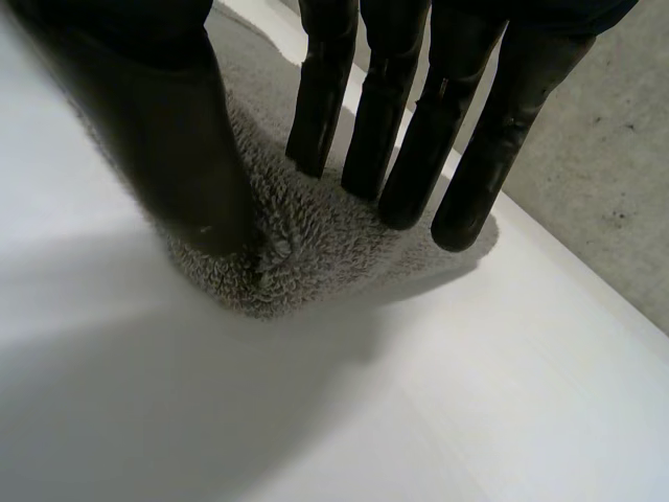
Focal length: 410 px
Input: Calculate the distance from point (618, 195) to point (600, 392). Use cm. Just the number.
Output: 31.6
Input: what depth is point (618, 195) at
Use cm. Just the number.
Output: 55.1
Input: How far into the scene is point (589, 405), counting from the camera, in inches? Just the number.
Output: 13.3
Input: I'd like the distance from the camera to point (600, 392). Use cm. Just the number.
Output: 35.7
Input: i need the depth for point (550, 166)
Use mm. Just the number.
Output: 596
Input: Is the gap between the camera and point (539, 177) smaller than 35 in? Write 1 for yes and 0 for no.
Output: 1
